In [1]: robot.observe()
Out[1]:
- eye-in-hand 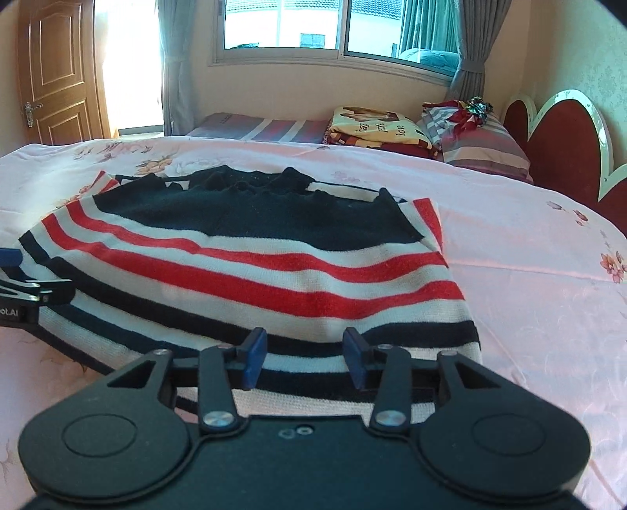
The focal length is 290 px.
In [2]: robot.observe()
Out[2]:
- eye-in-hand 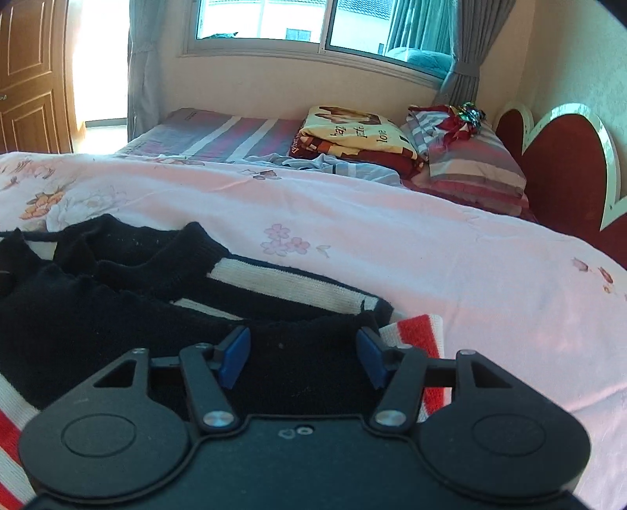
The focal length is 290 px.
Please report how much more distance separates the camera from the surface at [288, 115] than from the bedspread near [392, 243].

50.4 in

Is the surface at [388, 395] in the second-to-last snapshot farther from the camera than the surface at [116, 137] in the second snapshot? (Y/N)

N

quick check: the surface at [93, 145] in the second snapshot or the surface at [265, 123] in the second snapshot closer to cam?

the surface at [265, 123] in the second snapshot

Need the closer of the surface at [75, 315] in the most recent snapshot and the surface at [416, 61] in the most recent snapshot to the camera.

the surface at [75, 315] in the most recent snapshot

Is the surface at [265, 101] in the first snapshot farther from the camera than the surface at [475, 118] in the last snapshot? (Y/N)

Y

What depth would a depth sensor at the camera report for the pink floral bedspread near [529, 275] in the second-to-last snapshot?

10.1 in

